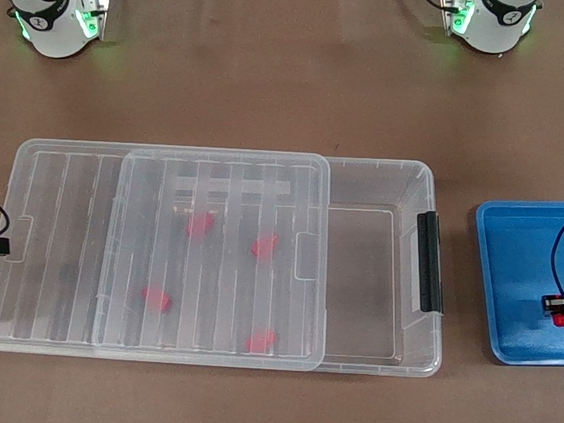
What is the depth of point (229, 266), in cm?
91.3
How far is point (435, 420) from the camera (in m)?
0.994
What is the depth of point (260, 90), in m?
1.253
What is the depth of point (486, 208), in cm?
111.9
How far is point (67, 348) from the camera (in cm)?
86.1
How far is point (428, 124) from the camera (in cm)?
122.2
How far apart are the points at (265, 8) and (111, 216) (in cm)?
70.4
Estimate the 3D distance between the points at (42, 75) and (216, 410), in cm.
89.2
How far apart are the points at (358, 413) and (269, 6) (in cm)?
97.8
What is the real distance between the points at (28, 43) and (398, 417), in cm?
120.5
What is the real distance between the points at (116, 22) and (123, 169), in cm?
55.3
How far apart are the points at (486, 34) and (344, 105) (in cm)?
37.6
